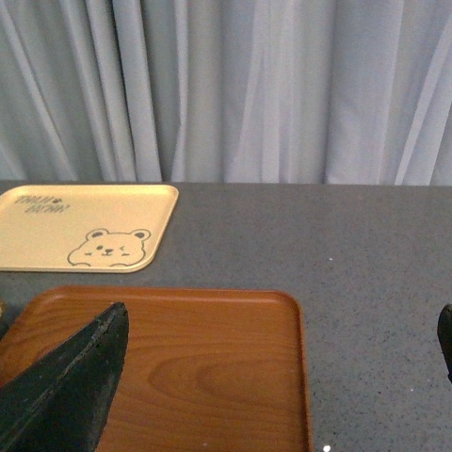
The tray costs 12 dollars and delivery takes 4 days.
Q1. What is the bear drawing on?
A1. The bear drawing is on the pale yellow tray.

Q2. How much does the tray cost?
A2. The tray costs 12 dollars.

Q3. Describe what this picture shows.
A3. An empty brown tray and a pale yellow tray with a bear drawing sit on a speckled grey table, with light grey curtains behind and dark gripper parts at the edges.

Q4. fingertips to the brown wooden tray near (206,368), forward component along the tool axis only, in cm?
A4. Still 17.1 cm.

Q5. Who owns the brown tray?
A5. Can't tell from the photo.

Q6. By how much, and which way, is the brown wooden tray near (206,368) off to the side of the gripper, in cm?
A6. That's 5.3 cm left.

